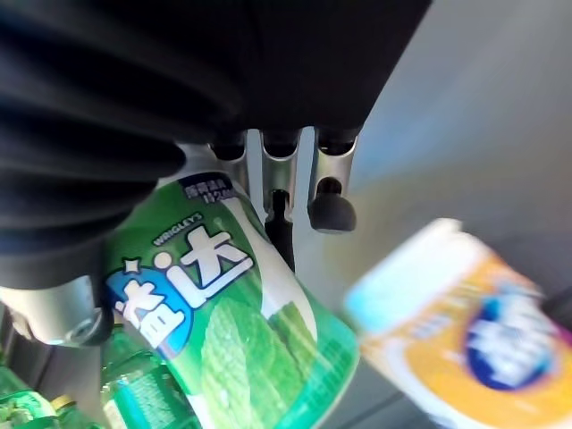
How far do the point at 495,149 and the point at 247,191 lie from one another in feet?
0.468

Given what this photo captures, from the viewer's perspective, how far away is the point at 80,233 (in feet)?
0.213

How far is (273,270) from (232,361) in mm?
30

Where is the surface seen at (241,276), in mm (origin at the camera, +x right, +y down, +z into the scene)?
(-10, 16, 90)

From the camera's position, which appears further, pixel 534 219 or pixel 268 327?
pixel 534 219

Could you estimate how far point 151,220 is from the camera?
0.090 metres

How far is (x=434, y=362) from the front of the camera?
0.138 m

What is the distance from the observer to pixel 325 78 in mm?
67

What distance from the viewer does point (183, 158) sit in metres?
0.070

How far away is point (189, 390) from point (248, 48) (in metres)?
0.087

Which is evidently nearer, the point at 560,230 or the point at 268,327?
the point at 268,327

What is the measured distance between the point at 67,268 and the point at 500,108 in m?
0.212

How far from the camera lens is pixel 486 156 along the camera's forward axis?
0.161 metres

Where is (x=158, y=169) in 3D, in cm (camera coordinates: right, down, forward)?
(-2.6, -1.3, 6.4)

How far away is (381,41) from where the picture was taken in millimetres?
58

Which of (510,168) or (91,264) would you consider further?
(510,168)

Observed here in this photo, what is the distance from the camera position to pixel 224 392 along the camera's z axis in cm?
7.9

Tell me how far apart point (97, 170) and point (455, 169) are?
184 mm

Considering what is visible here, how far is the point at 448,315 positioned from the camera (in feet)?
0.455

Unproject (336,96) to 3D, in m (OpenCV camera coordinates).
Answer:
(0.017, -0.034, 0.073)
